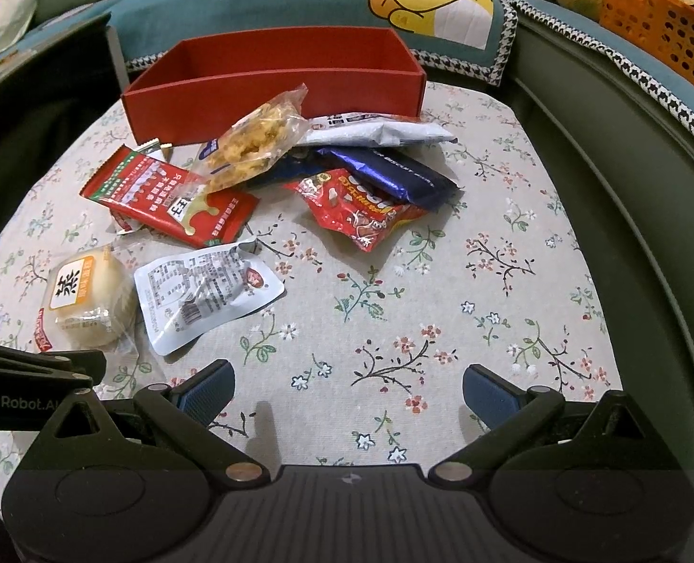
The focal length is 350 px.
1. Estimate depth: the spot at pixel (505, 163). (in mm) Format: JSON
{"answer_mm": 316}
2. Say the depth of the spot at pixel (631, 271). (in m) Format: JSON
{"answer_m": 0.305}
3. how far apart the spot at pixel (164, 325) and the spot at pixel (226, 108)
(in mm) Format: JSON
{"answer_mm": 217}
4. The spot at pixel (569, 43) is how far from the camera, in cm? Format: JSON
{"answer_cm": 34.0}
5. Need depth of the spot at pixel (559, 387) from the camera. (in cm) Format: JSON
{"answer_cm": 18.4}
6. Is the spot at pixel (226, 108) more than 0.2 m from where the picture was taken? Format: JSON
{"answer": true}
